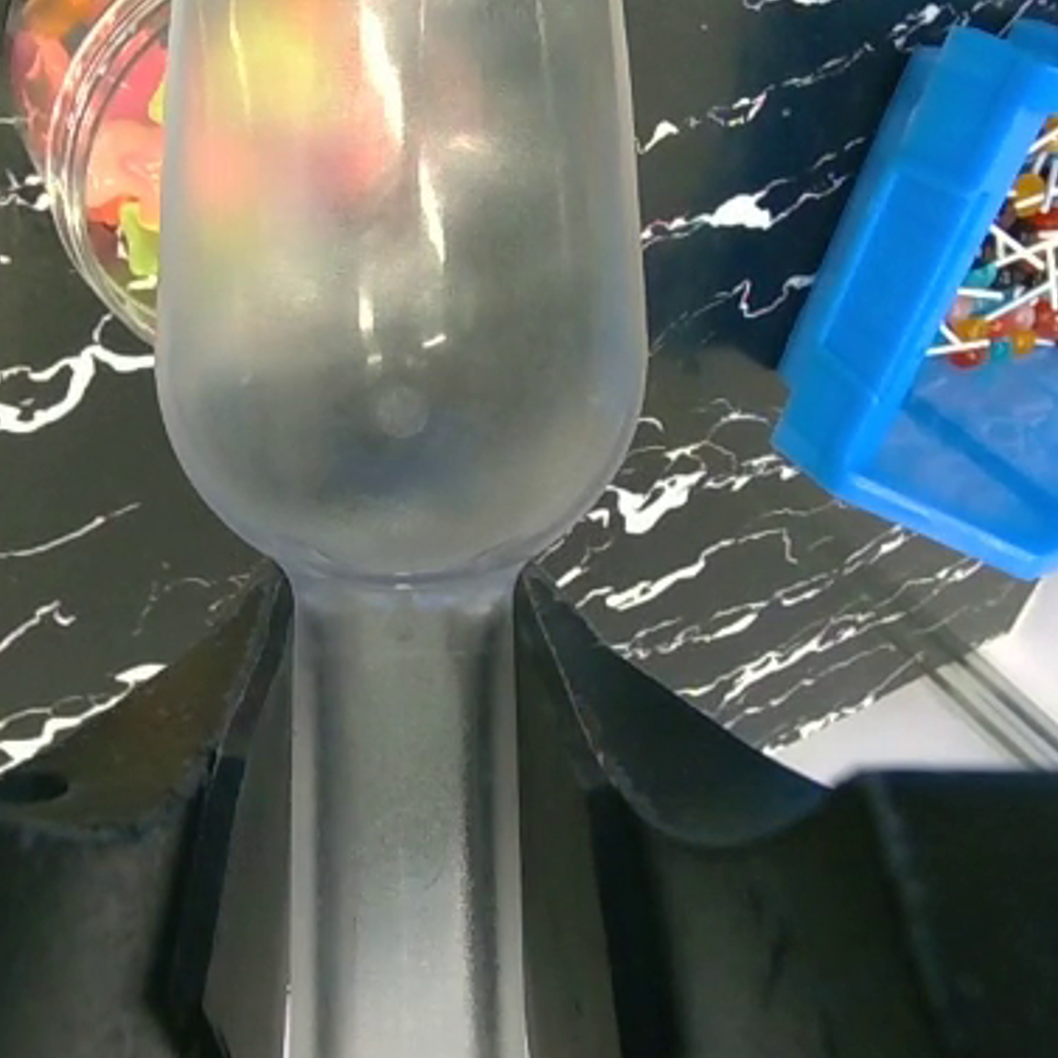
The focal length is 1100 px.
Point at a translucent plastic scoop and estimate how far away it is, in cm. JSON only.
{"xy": [402, 287], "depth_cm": 11.0}
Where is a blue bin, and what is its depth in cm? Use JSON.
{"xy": [1045, 461], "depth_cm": 41.3}
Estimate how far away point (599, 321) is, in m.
0.12
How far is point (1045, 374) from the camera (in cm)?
47.6
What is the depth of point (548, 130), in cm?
11.4
